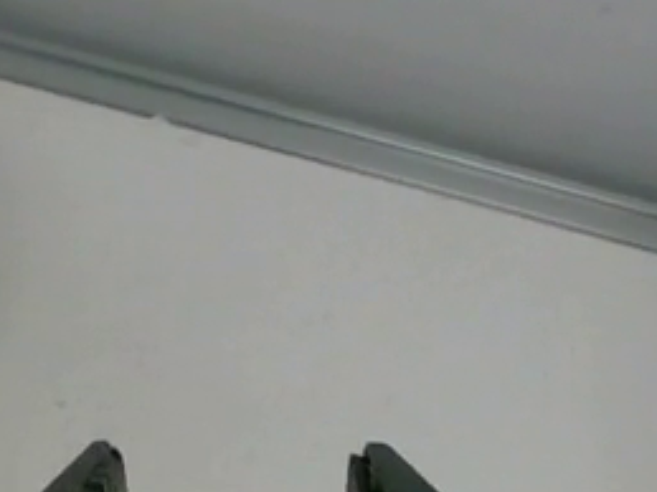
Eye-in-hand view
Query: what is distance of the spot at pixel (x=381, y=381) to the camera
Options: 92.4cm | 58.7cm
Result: 58.7cm
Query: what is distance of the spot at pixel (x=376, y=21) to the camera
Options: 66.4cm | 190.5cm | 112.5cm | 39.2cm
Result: 66.4cm
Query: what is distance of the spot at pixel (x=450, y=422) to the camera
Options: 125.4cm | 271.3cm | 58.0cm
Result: 58.0cm
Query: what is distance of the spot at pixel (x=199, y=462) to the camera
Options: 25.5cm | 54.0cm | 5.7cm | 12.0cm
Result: 54.0cm
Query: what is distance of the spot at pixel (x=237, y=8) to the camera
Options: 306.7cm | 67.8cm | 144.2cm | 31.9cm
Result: 67.8cm
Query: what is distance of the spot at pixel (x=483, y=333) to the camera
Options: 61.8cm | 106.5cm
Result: 61.8cm
